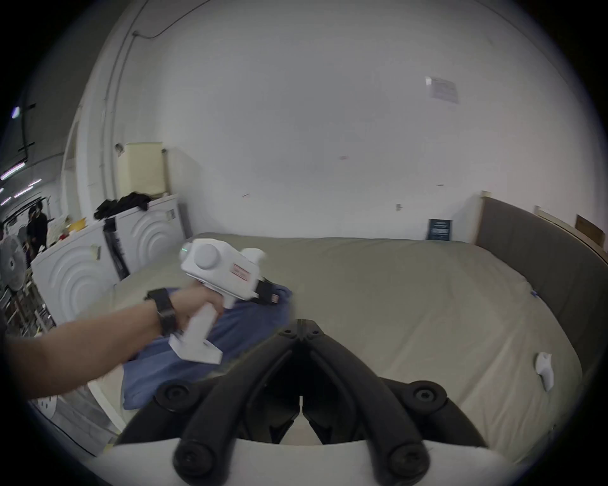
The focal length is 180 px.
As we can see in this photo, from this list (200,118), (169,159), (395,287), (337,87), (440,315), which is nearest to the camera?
(440,315)

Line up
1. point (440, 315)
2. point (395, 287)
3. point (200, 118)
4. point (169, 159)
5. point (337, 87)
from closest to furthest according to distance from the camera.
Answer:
point (440, 315), point (395, 287), point (337, 87), point (200, 118), point (169, 159)

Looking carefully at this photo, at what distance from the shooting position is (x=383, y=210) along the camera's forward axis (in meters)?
0.984

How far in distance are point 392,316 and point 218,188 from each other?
1.296m

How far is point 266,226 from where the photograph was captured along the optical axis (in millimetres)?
1195

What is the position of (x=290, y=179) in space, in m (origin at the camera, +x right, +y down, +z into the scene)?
(-0.081, -0.385, 1.044)

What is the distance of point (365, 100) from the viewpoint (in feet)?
2.519

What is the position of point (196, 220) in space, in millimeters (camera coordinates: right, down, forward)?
(-912, -197, 1337)

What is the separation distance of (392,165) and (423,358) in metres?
0.939

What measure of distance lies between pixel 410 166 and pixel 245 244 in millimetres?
1062

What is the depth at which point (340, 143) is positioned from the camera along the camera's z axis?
0.902m

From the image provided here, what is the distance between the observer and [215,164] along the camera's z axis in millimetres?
1115

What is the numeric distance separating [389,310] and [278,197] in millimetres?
901

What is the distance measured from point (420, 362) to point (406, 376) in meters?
0.052

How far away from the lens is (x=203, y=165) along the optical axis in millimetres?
1141

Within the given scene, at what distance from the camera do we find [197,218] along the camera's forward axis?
1326 mm

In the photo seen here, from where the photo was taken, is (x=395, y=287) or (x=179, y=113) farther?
(x=179, y=113)

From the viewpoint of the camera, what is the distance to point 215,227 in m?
1.306

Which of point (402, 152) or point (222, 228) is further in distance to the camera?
point (222, 228)

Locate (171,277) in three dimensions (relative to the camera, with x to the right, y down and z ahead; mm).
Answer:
(-609, 155, 671)

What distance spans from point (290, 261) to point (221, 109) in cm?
116.4

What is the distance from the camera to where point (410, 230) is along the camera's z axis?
0.983 m

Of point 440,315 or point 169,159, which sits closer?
point 440,315
